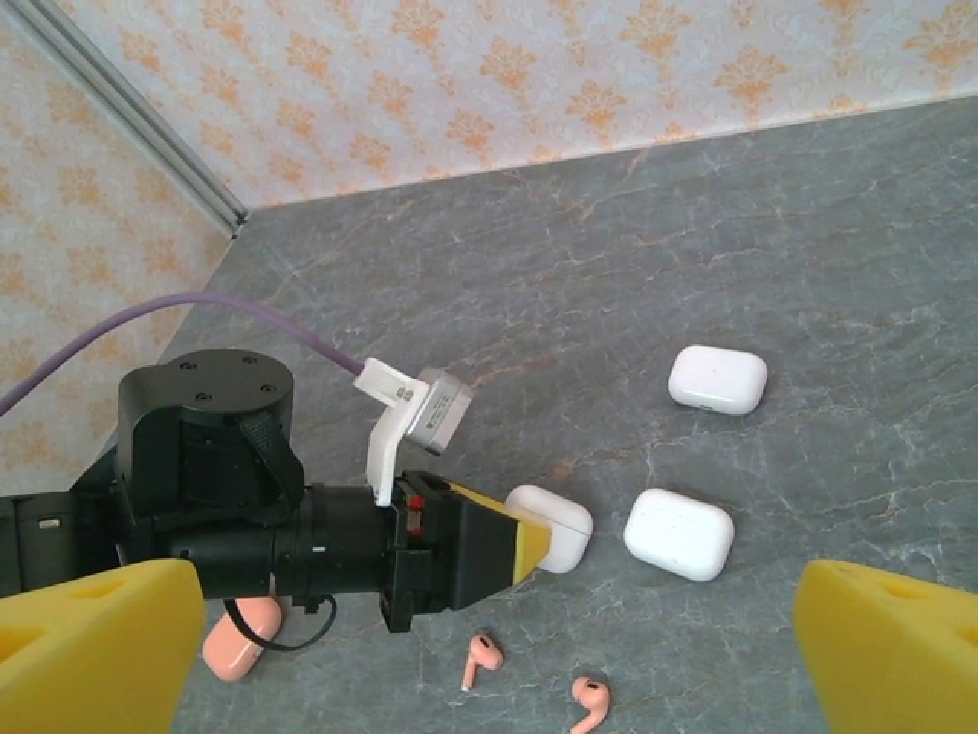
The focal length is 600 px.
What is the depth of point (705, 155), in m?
0.542
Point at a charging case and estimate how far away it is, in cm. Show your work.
Location: (711, 378)
Edge pixels: (673, 370), (763, 388)
Size in pixels = √((763 - 673)² + (388 - 370)²) = 92 px
Physical size ≈ 5.7 cm
Depth = focal length · physical size / size in pixels = 600 · 5.7 / 92 = 37.2 cm
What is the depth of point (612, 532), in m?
0.381
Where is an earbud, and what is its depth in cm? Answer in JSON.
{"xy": [483, 653], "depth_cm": 35.8}
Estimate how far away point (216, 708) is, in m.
0.421
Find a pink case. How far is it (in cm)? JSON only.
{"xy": [233, 656], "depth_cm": 41.8}
